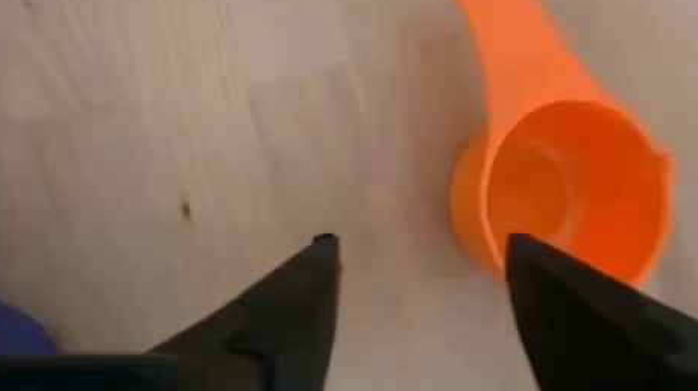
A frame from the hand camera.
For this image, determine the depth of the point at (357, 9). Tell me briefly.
Somewhere near 19.8 cm.

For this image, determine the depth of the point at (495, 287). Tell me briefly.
Somewhere near 20.7 cm.

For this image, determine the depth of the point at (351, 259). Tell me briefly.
Somewhere near 19.7 cm.

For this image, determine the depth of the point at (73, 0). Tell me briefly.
Somewhere near 18.0 cm.

